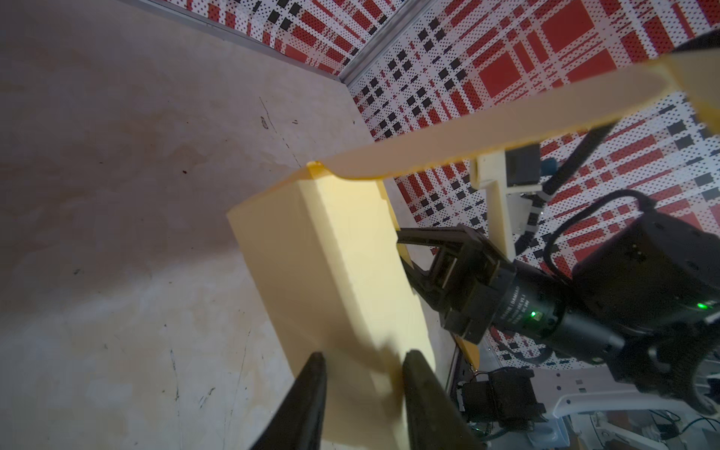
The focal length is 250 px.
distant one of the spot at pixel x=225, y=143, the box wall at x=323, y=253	the spot at pixel x=225, y=143
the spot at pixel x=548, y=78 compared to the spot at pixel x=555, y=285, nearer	the spot at pixel x=555, y=285
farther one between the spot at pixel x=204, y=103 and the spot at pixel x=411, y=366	the spot at pixel x=204, y=103
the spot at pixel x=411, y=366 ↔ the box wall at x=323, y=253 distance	4.6 cm
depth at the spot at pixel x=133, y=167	24.4 cm
